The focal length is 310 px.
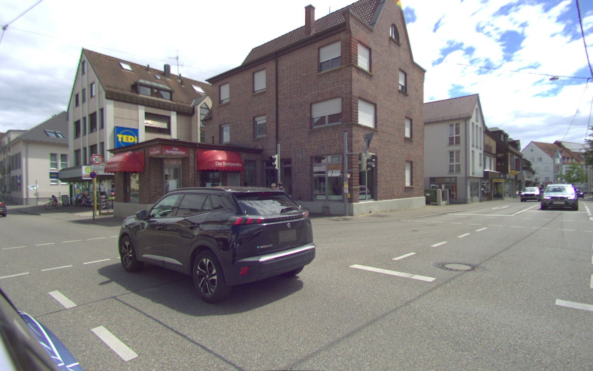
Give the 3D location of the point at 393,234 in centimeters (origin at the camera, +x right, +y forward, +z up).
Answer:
(324, 980, -156)

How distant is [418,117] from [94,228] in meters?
21.4

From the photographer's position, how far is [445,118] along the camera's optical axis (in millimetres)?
30221

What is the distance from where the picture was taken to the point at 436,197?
28.6 metres

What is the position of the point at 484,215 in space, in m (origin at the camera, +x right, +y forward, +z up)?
(10.21, 16.32, -1.61)

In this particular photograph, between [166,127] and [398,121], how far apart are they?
23080 mm

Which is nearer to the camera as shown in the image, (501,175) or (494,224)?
(494,224)

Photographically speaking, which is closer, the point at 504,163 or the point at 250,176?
the point at 250,176

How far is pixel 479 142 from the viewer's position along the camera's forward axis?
32.6m

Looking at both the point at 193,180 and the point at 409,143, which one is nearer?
the point at 193,180

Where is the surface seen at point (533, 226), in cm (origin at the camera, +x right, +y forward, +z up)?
(892, 1137, -150)

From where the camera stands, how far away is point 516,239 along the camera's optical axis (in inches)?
334

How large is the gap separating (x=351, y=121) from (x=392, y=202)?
6.16m

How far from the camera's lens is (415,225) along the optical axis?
11.9m

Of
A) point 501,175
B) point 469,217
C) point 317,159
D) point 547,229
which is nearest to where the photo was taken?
point 547,229

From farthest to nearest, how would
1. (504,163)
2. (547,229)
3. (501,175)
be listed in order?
(504,163) > (501,175) > (547,229)

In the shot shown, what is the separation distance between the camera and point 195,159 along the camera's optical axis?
659 inches

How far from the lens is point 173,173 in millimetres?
21397

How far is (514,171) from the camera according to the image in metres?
42.5

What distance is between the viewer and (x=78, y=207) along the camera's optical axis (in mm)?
32530

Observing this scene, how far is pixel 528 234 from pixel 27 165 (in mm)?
50932

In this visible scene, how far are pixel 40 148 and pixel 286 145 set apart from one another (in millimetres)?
39697

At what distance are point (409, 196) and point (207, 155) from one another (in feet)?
44.9
